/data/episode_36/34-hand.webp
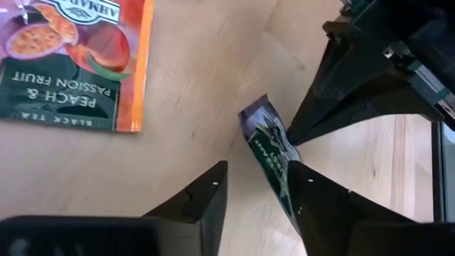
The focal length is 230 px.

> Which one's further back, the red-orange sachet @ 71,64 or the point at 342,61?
the point at 342,61
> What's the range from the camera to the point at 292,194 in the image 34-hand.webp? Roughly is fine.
89 millimeters
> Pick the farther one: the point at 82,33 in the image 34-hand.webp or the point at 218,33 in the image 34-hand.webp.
the point at 218,33 in the image 34-hand.webp
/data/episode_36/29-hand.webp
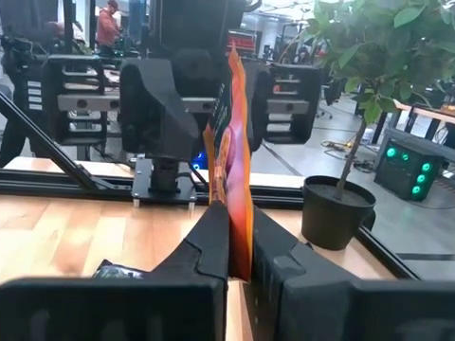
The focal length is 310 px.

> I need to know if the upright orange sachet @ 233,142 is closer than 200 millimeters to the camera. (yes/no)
yes
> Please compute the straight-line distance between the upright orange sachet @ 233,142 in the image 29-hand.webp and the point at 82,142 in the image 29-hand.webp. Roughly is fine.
145 millimeters
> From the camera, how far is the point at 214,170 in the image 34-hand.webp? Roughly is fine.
91 millimeters
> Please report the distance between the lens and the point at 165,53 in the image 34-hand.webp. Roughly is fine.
128 millimeters
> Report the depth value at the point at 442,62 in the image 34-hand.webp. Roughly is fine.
109 millimeters
